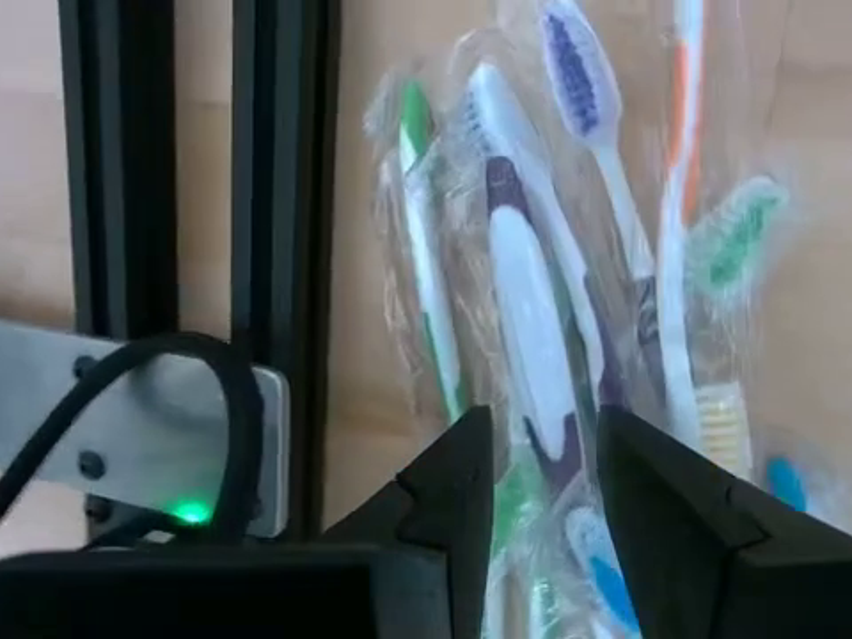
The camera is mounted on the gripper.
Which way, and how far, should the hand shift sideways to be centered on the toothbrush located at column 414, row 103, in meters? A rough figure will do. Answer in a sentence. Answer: Lining my fingers up with the toothbrush located at column 414, row 103 takes a sideways move of 0.03 m left.
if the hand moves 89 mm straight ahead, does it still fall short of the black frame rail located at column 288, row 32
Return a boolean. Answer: False
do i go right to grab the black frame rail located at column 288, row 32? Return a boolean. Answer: False
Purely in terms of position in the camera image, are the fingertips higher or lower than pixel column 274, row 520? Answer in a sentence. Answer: In the camera image, the fingertips appear higher than pixel column 274, row 520.
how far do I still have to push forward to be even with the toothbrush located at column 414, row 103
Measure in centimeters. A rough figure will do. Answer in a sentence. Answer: Projected onto the approach axis, the distance from the fingertips to the toothbrush located at column 414, row 103 comes to 7 cm.
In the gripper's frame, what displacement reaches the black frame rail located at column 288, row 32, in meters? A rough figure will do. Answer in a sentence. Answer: In the end effector's own frame, reaching the black frame rail located at column 288, row 32 takes a move of 0.06 m left, 0.08 m up and 0.06 m forward.
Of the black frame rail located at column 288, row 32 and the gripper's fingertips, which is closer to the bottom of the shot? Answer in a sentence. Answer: The gripper's fingertips are closer to the bottom edge than the black frame rail located at column 288, row 32.
